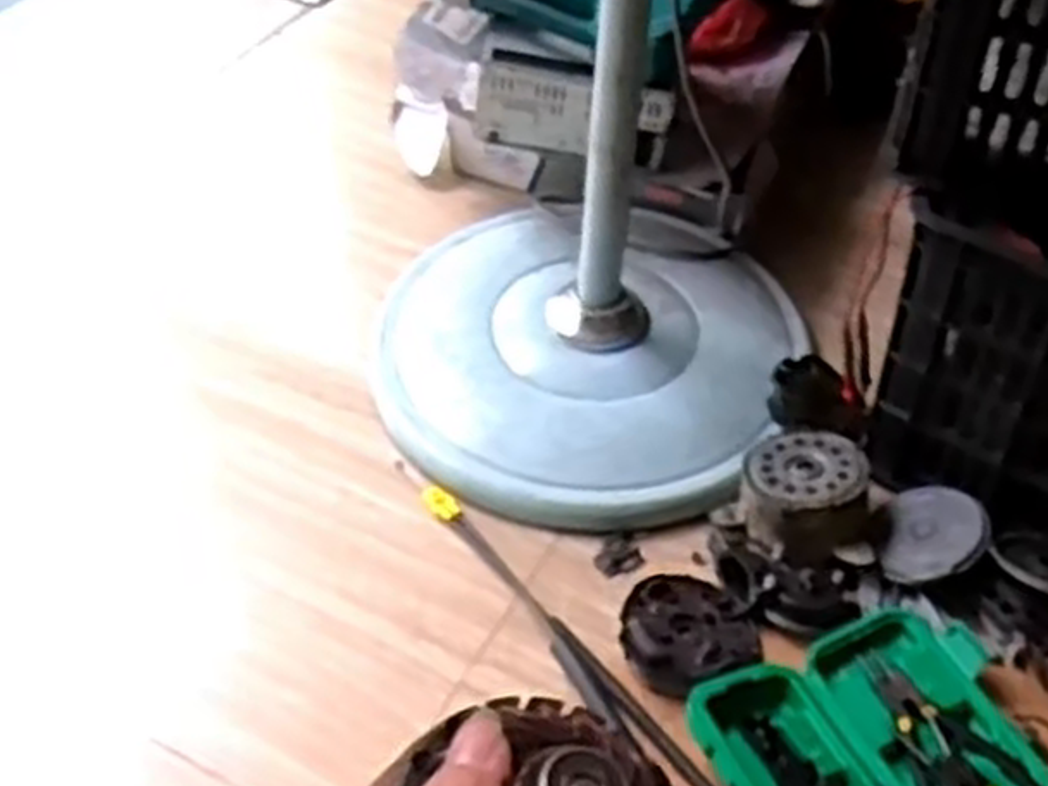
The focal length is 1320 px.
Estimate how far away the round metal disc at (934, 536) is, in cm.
102.4
